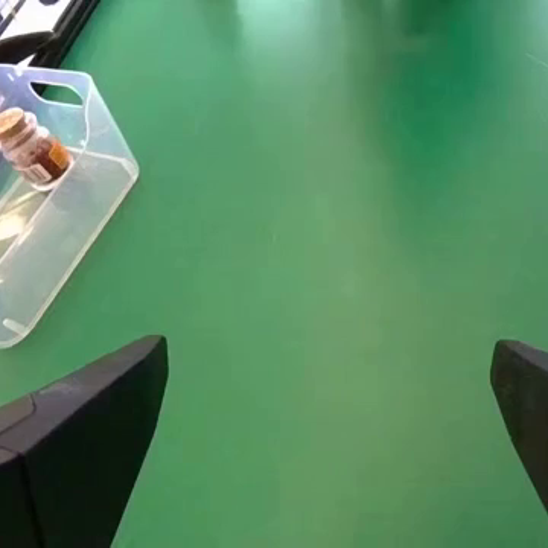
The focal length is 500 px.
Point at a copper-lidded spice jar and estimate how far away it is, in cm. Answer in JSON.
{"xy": [34, 151], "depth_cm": 38.1}
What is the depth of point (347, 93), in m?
0.378
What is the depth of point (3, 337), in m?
0.332
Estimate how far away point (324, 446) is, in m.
0.252
